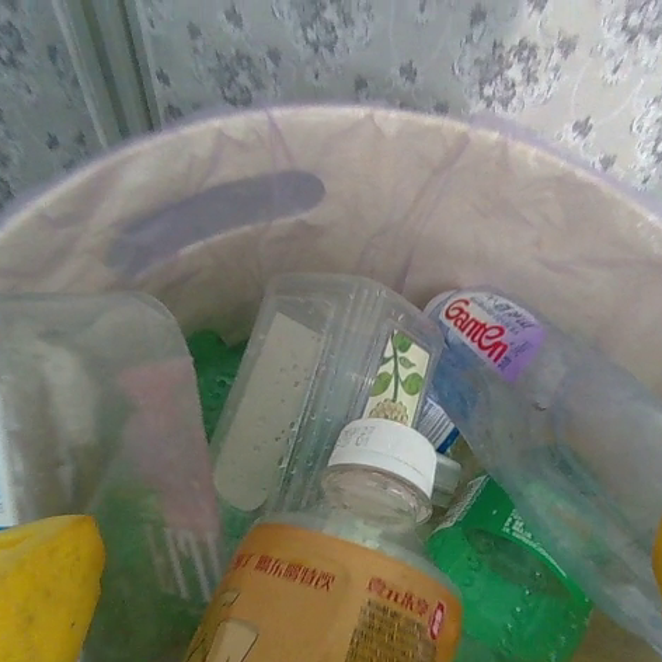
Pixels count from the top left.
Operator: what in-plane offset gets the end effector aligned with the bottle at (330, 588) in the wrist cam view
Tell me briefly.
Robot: Go 0.4 inches to the left and 0.9 inches down.
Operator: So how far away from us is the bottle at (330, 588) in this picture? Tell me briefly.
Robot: I'd estimate 4.4 inches.
